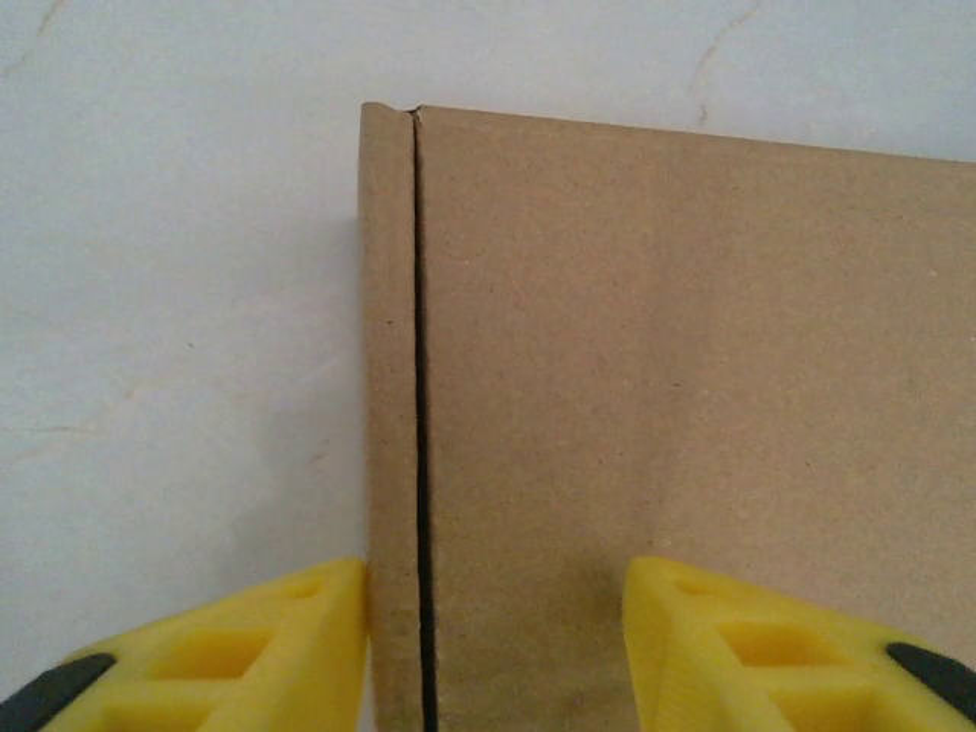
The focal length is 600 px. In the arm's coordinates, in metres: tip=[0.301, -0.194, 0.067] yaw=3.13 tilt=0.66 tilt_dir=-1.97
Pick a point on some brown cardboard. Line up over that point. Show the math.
Brown cardboard: at (699, 343)
Spot straight below the gripper: (483, 577)
Error right in the image: about 0.043 m
Error up in the image: about 0.041 m
Image right, in the arm's axes = (cos(yaw), sin(yaw)) = (cos(3.13), sin(3.13)) = (-1.000, 0.012)
Image up, in the arm's axes = (-sin(yaw), cos(yaw)) = (-0.012, -1.000)
Move = error right * image right + error up * image up = 0.043 * (-1.000, 0.012) + 0.041 * (-0.012, -1.000) = (-0.043, -0.040) m
Target = tip + move = (0.301, -0.194) + (-0.043, -0.040) = (0.258, -0.234) m
Distance to move = sqrt((-0.043)^2 + (-0.040)^2) = 0.059 m
Lined up already (within 0.02 m)? 0.059 >= 0.02, so no
